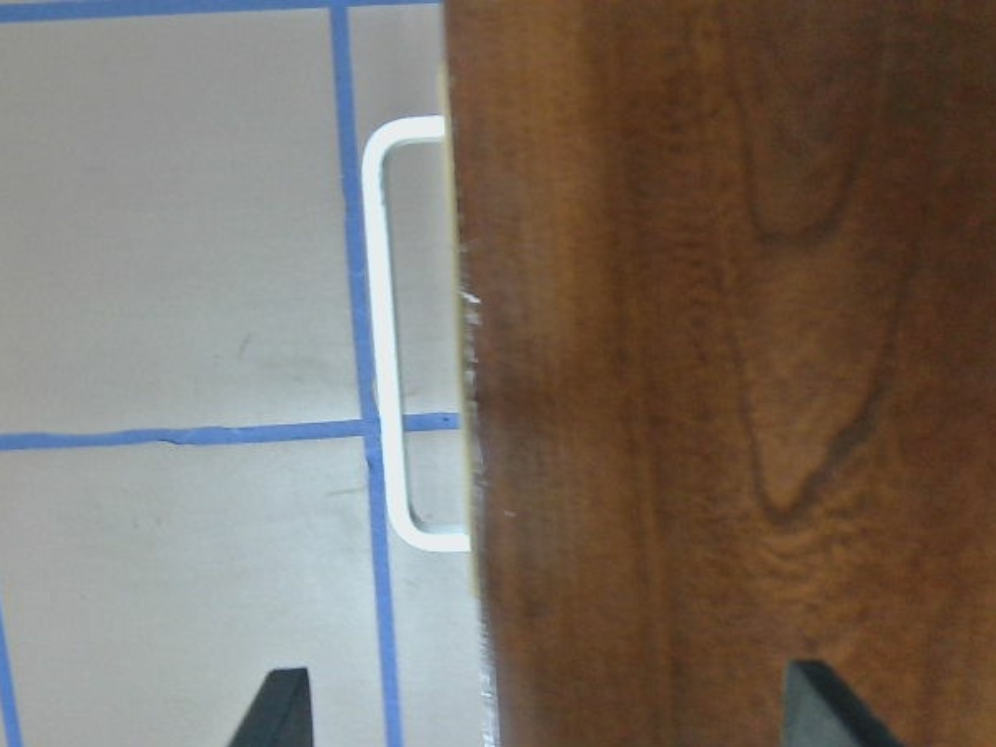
Aligning the fingers with the white curved handle at pixel [413, 129], as seen in the wrist camera, takes a vertical move of 180 mm up.
For alignment with the white curved handle at pixel [413, 129], the direction of travel is left.
The along-axis distance from the fingertips to the white curved handle at pixel [413, 129] works out to 299 mm.
